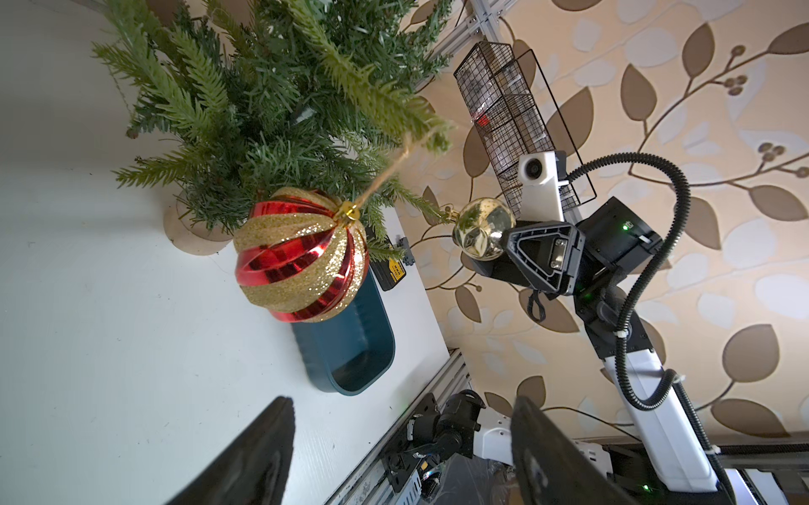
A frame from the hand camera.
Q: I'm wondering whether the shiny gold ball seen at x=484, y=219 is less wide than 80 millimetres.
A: yes
